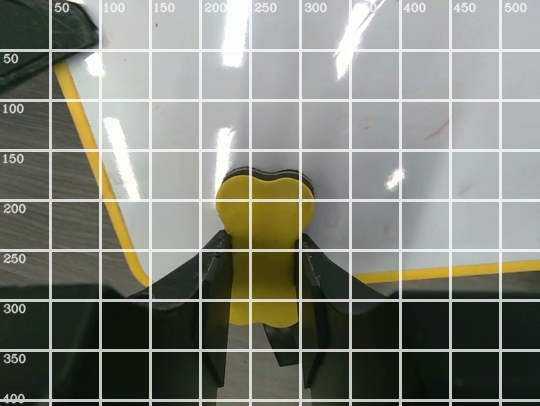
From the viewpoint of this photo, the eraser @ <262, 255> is 12.8 cm away.
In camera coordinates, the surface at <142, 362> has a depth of 4.6 cm.
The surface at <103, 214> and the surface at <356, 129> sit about 17.9 cm from each other.
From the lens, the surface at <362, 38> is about 12.7 cm away.
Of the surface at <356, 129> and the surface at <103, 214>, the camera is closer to the surface at <356, 129>.
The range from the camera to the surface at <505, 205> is 15.4 cm.
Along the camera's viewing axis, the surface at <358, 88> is 13.7 cm out.
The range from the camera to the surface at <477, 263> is 17.2 cm.
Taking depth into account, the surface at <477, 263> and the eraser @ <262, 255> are 12.1 cm apart.
